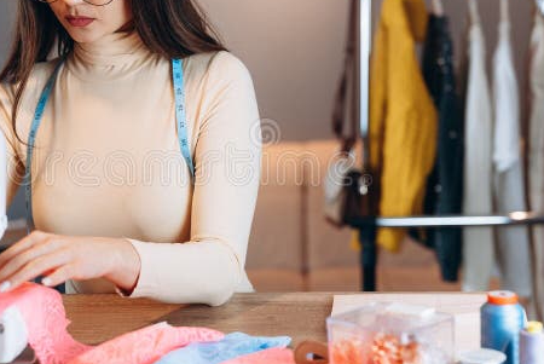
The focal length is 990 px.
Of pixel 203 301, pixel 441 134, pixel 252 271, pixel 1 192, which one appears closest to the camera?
pixel 1 192

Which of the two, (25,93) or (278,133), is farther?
(278,133)

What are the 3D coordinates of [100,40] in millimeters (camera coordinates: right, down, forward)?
(-320, -265, 1833)

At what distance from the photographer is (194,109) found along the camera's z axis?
181 cm

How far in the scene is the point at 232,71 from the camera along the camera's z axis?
1.81 meters

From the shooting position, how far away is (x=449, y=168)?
3.02 meters

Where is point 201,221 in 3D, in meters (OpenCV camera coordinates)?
(-0.12, 0.07, 1.65)

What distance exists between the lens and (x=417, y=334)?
120cm

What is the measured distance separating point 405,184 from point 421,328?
6.00ft

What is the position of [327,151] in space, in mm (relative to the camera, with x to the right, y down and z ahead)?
(218, -121, 3973)

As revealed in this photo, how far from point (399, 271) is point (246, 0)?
120cm

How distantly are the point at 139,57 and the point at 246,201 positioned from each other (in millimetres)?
384

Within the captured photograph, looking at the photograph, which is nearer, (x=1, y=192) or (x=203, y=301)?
(x=1, y=192)

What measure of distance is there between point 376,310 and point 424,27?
202 centimetres

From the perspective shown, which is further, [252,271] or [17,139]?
[252,271]

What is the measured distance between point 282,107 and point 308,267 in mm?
641

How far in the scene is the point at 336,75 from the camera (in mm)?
3957

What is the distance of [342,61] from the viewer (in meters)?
3.94

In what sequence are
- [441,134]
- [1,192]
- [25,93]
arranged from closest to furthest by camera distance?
[1,192]
[25,93]
[441,134]

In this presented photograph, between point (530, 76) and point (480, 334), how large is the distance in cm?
185

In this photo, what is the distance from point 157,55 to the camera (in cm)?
186

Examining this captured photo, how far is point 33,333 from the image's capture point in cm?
128

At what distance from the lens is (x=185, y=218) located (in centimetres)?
181
